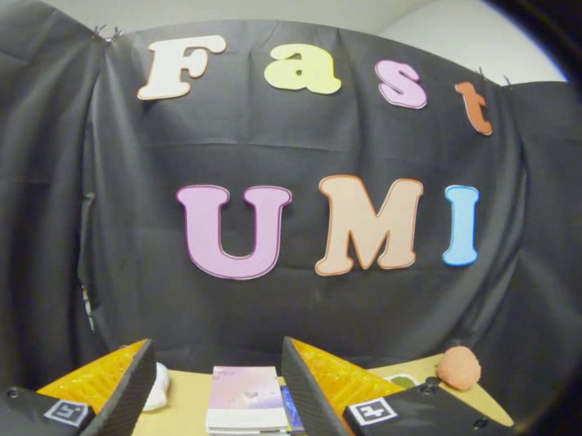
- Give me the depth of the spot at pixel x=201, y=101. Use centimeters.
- 73.5 centimeters
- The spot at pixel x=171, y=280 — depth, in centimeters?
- 72.9 centimeters
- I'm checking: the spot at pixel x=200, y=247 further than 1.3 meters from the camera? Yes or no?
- No
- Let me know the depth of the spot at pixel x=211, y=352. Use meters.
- 0.739 meters
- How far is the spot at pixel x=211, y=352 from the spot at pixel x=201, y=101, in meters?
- 0.920 meters
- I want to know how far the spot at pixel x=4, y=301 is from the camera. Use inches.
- 13.3 inches
